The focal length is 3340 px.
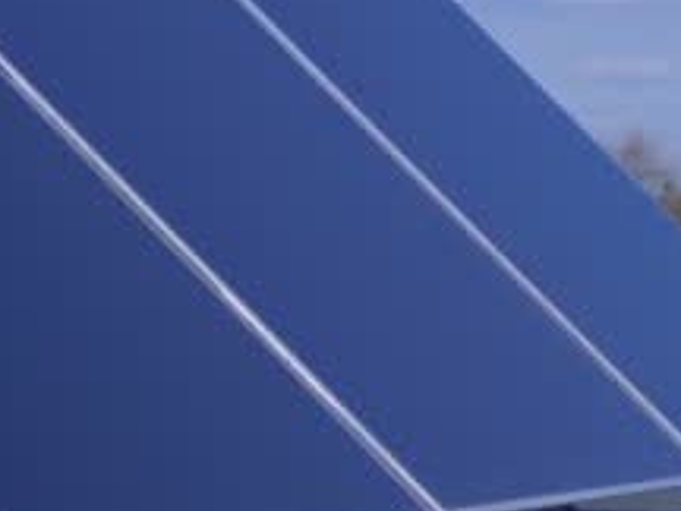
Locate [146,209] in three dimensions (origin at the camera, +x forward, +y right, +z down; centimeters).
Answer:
(566, -33, -8)

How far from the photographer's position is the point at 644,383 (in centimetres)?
720

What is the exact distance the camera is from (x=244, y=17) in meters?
7.10

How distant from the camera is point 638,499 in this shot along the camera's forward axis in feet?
34.1

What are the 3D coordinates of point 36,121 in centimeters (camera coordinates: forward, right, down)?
(558, -50, -22)

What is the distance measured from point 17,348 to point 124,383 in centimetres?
29

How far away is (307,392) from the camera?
5.59m

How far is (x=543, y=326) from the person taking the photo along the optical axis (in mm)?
6928

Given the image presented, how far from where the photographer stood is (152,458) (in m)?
4.88

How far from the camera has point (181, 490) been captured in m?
4.84

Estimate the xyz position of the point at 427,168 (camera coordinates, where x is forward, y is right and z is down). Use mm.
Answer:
(7225, 187, -188)

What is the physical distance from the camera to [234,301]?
5.65 m

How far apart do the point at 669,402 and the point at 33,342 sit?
2.63 meters

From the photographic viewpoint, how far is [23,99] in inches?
221
